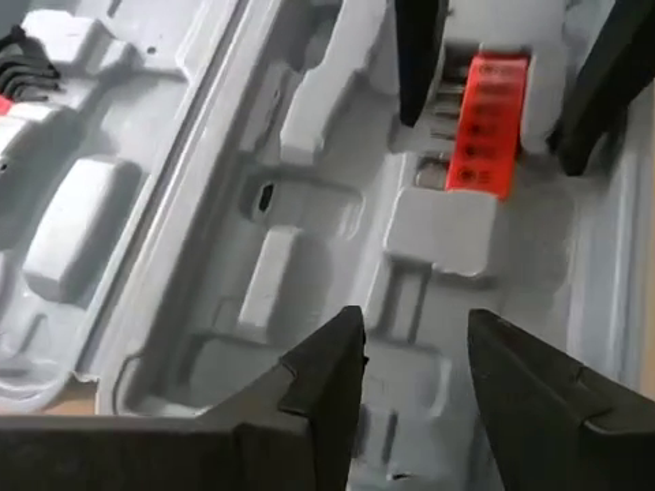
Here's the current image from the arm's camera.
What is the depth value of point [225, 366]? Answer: around 11.6 centimetres
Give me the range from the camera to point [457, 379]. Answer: around 10.3 centimetres
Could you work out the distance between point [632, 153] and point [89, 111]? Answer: around 17.0 centimetres
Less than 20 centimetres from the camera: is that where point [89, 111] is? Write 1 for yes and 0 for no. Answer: 1
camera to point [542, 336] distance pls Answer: around 10.2 centimetres
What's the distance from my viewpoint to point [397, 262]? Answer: around 11.2 centimetres
